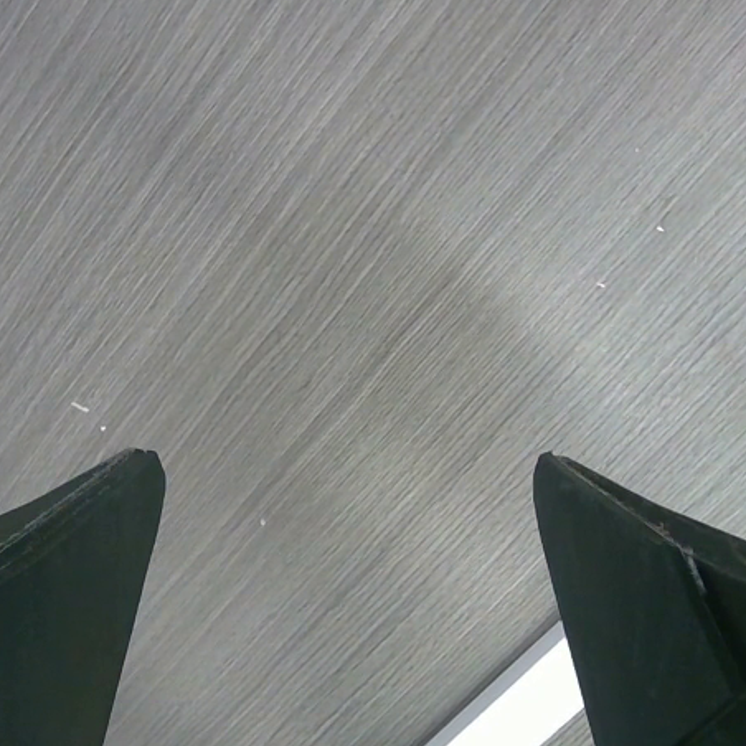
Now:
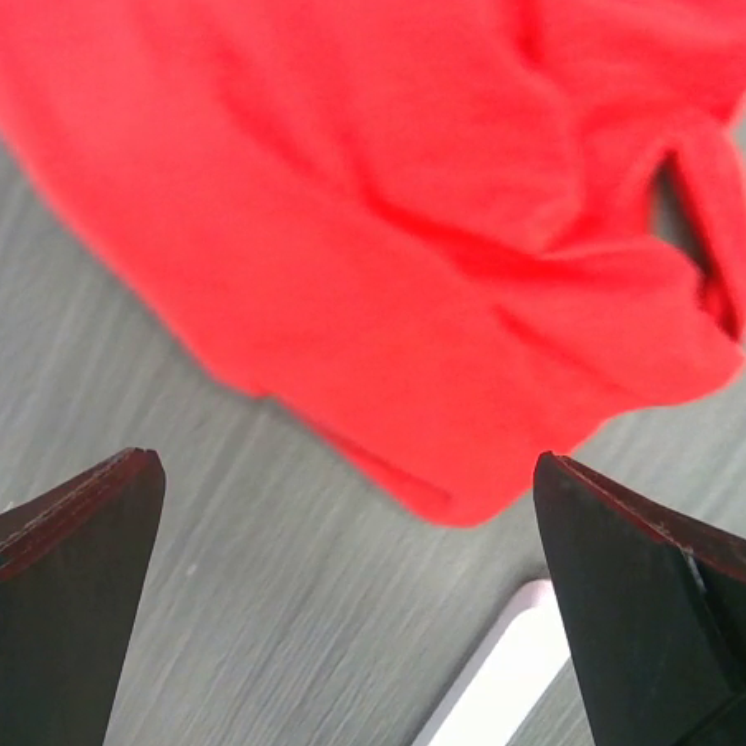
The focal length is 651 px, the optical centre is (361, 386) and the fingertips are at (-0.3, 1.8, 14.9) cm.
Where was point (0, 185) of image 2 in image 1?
[164, 130]
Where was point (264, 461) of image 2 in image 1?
[358, 432]
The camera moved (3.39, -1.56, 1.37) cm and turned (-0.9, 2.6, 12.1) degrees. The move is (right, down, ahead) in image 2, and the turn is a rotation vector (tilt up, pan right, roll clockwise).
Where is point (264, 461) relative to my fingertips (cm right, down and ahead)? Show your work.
Same point in image 1: (358, 432)
Lens distortion: small
Without the rotation = (358, 432) rotated by (0.9, -2.6, -12.1) degrees = (337, 425)
Disparity in x = 337 - 264 = 73 px
Pixels from centre = 337 - 361 = -24 px
Depth = (focal length · move right - pixels from centre · move ahead) / disparity = (651 · 3.39 - (-24) · 1.37) / 73 = (2206.89 - (-32.88)) / 73 = 2239.77 / 73 = 30.7 cm
Right of the camera = (x - centre x) · depth / focal length = (264 - 361) · 30.7 / 651 = -4.6 cm
Down from the camera = (y - centre y) · depth / focal length = (461 - 386) · 30.7 / 651 = 3.5 cm
Offset = (right, down, depth) - fingertips = (-4.6, 3.5, 30.7) - (-0.3, 1.8, 14.9) = (-4.3, 1.7, 15.8) cm
Between the fingers? no
